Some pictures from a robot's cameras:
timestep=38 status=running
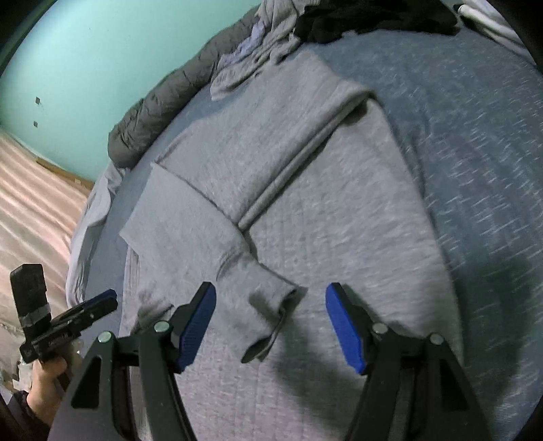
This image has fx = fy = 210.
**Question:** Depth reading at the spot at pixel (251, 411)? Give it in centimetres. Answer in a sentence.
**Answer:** It's 11.5 cm away.

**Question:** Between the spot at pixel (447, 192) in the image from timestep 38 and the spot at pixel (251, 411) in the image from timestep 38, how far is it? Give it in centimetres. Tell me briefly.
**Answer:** About 20.8 cm, straight-line.

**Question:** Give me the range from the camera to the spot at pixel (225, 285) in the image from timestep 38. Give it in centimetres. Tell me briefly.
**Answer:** 16.6 cm or so.

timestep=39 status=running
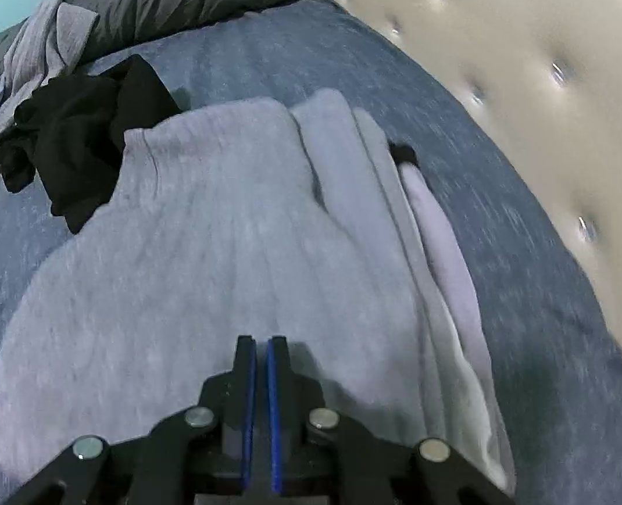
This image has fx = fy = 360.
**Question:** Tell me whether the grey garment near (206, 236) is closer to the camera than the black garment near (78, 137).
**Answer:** yes

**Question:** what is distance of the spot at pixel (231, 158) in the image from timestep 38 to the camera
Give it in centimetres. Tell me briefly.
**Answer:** Somewhere near 24.1 cm.

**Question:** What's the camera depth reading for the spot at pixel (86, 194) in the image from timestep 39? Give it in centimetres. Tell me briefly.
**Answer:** 35.8 cm.

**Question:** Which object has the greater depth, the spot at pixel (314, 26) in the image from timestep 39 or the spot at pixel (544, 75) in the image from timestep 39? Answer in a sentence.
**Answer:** It's the spot at pixel (314, 26) in the image from timestep 39.

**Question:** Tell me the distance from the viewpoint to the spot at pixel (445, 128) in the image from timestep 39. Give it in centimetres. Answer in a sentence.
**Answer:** The depth is 38.3 cm.

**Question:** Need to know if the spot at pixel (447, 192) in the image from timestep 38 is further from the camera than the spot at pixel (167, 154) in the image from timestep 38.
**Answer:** no

